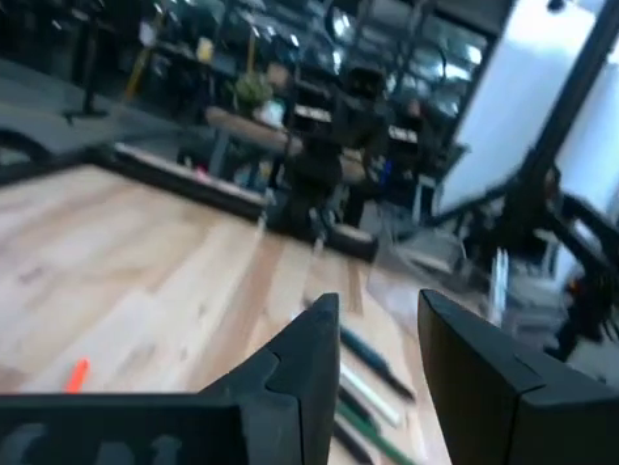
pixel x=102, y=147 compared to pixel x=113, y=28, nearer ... Pixel x=102, y=147
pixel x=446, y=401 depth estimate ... 8 centimetres
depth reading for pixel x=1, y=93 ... 418 centimetres
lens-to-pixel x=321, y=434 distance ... 7 centimetres
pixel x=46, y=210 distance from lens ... 54 centimetres
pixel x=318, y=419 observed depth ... 7 centimetres
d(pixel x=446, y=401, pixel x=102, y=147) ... 84 centimetres
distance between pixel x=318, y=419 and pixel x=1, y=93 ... 520 centimetres
